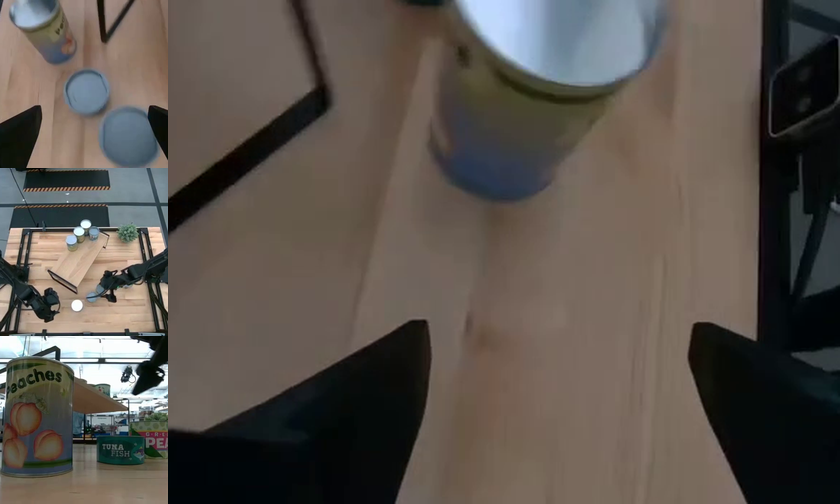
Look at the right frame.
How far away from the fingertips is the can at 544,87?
7.9 cm in a straight line.
